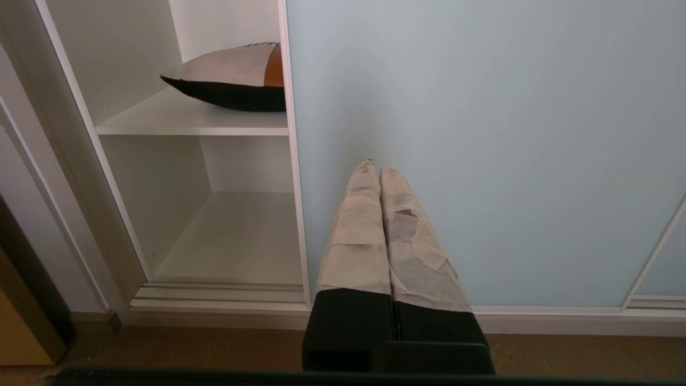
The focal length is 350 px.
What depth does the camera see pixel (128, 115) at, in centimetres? 78.2
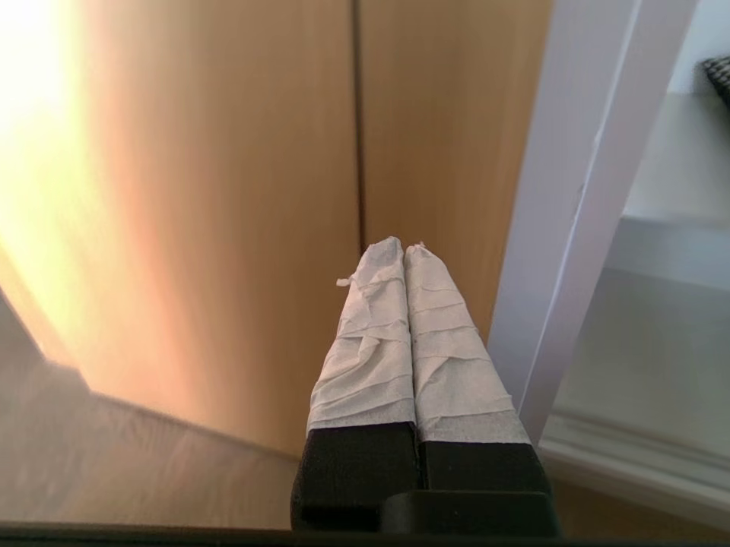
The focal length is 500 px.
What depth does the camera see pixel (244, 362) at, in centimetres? 94.4
